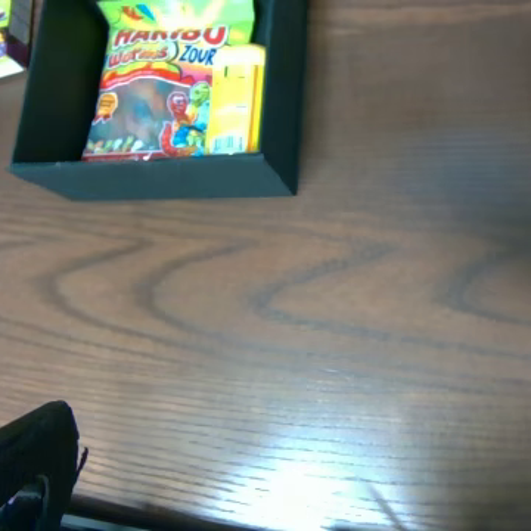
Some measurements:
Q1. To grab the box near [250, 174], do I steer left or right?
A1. Left, no doubt.

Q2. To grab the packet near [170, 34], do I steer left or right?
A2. Left, no doubt.

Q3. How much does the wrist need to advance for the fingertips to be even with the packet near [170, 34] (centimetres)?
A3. Approx. 37.4 cm.

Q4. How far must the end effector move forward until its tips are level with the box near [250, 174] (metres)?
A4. Estimated 0.254 m.

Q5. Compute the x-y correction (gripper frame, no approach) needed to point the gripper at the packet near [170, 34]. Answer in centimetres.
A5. The gripper should go 11.4 cm left and 8.0 cm up.

